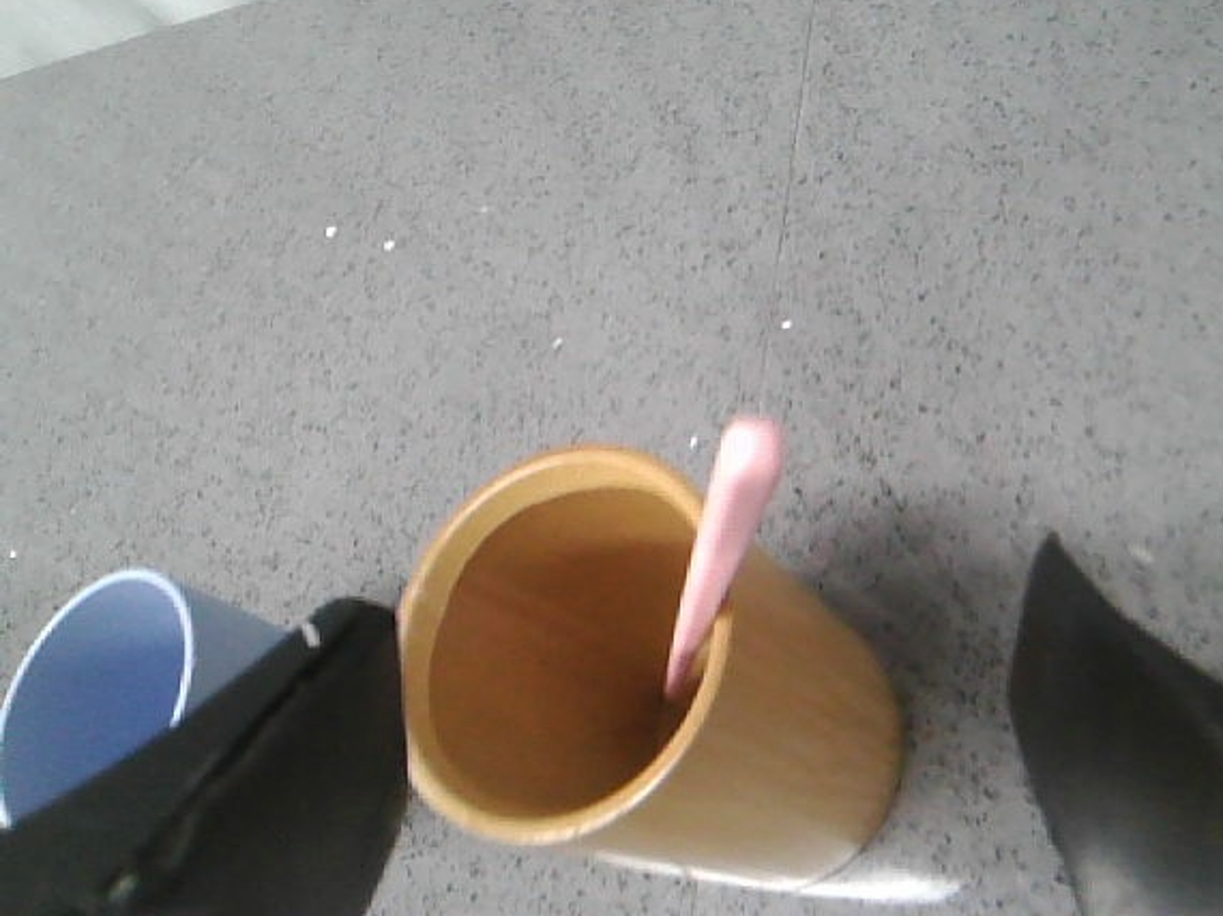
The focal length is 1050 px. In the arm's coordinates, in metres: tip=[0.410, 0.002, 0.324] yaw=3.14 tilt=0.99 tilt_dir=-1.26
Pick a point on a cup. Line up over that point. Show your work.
Cup: pixel (541, 599)
Going straight down, the gripper lands at: (1053, 885)
Gap right in the image: about -0.094 m
Gap up in the image: about 0.059 m
Image right, in the arm's axes = (cos(yaw), sin(yaw)) = (cos(3.14), sin(3.14)) = (-1.000, 0.002)
Image up, in the arm's axes = (-sin(yaw), cos(yaw)) = (-0.002, -1.000)
Move = gap right * image right + gap up * image up = -0.094 * (-1.000, 0.002) + 0.059 * (-0.002, -1.000) = (0.094, -0.059) m
Goal = tip + move = (0.410, 0.002) + (0.094, -0.059) = (0.504, -0.057) m
Length of the move = sqrt(0.094^2 + (-0.059)^2) = 0.111 m
Lined up before the move (within 0.02 m)? 0.111 >= 0.02, so no
